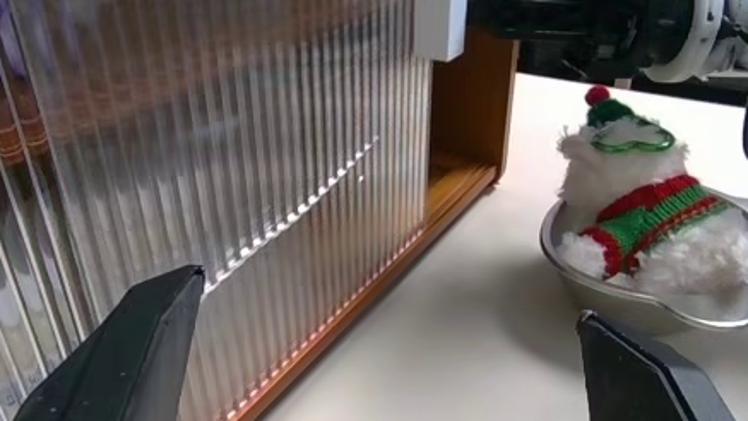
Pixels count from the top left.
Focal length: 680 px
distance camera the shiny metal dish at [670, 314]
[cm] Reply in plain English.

Estimated at 32.3 cm.

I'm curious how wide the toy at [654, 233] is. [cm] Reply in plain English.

Close to 7.1 cm.

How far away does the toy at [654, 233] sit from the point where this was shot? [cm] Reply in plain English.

33.6 cm from the camera.

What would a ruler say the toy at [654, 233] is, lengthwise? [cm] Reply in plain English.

It's about 10.6 cm long.

